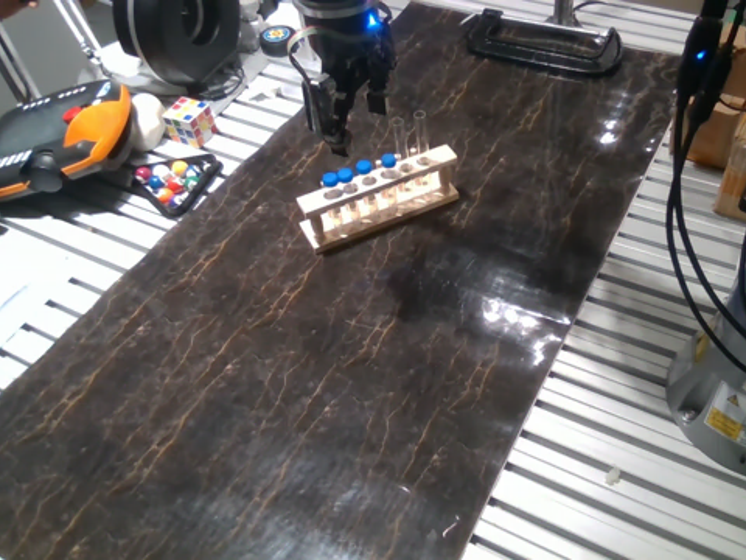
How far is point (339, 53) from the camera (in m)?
0.720
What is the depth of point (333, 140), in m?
0.784
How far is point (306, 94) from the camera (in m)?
0.731
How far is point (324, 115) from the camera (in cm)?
73.9
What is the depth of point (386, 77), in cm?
82.5
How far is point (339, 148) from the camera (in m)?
0.796
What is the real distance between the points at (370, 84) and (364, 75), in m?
0.053
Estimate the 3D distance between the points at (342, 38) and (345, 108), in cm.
7.9
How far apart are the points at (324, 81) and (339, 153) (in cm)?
9.2
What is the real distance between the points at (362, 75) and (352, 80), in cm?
3.1
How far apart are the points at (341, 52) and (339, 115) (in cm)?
7.1
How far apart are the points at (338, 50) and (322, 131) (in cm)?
8.5
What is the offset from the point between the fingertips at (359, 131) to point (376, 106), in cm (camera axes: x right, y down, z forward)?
1.8, -3.4, 2.0
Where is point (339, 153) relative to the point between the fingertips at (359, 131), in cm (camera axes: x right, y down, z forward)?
-1.8, 3.2, -3.8
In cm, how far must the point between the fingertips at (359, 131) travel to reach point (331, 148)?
5.4
